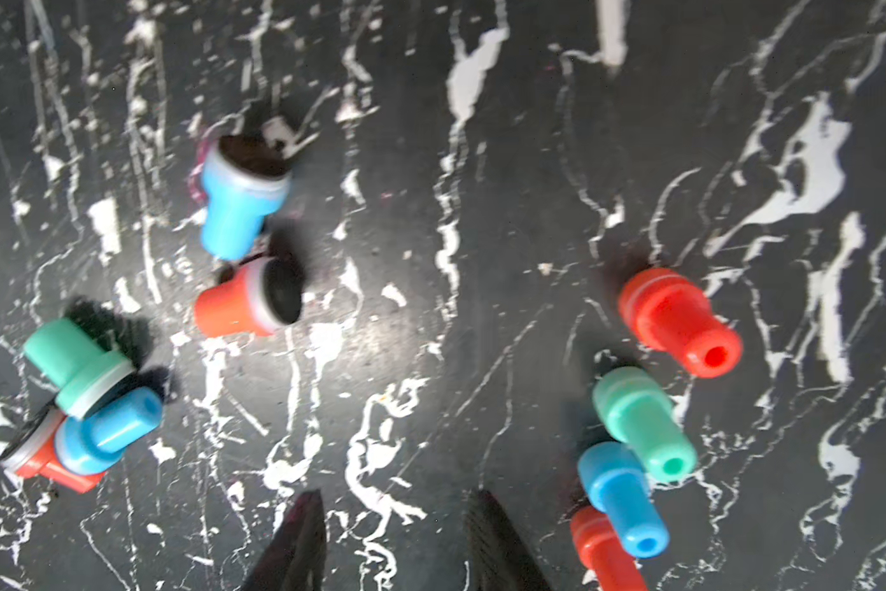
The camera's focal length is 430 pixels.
1. Gripper aimed at the red cap at [673, 323], within 50 mm?
No.
2. Along the approach axis, how far is the red cap at [673, 323] ahead of the jaws? Use mm.
61 mm.
3. Measured only along the gripper's pointing direction, how far away from the fingertips is the green cap at [631, 400]? Use mm.
68 mm.
4. What side-to-side motion aligns the claw with the green cap at [631, 400]? Use mm.
Right 91 mm.
